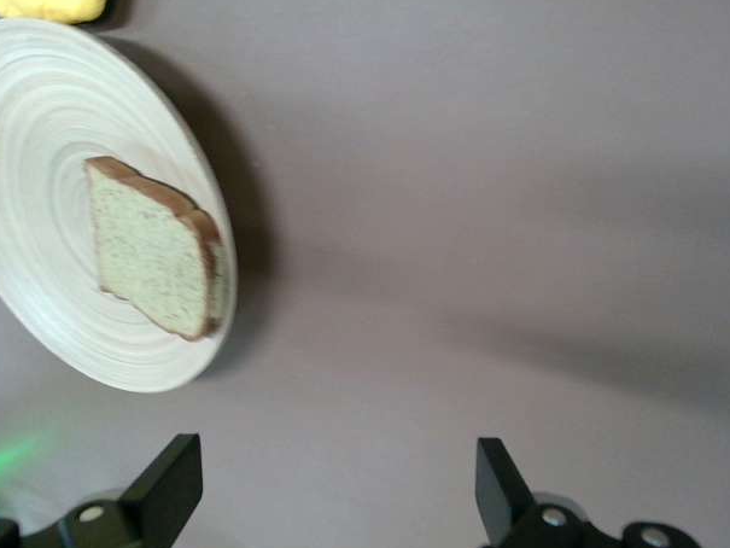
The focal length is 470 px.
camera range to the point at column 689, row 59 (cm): 21
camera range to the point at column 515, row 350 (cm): 30
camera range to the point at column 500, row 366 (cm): 31
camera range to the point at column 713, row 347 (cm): 25
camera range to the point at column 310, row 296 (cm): 35
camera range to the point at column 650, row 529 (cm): 10
